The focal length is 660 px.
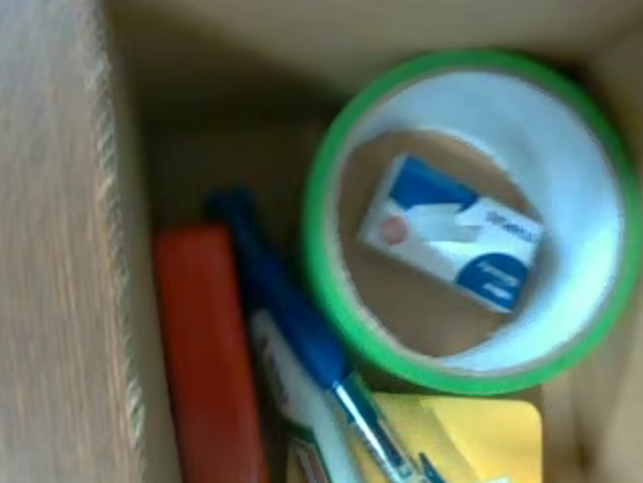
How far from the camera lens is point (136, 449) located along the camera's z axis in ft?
0.341

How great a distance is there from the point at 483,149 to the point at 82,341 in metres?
0.140

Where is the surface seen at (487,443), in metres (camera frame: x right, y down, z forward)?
(0.051, 0.062, 0.199)

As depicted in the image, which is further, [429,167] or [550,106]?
[429,167]

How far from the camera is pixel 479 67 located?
17.2 cm

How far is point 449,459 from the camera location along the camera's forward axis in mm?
195

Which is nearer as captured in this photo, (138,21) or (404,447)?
(138,21)

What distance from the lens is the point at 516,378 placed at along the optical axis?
0.165m

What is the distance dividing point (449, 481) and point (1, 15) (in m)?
0.198

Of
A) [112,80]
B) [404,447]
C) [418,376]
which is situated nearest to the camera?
[112,80]

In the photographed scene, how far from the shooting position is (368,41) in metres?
0.162

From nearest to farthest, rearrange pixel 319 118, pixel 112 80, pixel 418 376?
pixel 112 80, pixel 418 376, pixel 319 118

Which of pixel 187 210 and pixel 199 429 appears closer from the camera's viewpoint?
pixel 199 429

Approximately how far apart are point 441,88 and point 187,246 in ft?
0.260

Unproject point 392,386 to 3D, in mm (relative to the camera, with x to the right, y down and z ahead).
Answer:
(21, 44, 196)

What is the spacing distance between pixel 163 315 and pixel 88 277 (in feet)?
0.158

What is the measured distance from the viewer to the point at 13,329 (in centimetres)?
19.6

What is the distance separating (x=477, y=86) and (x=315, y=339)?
3.19 inches

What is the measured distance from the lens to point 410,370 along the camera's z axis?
0.161m

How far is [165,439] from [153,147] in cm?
9.8

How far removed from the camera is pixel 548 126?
18.4 centimetres

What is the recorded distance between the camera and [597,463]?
20.4cm

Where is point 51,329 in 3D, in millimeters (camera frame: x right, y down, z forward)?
(-82, 27, 198)
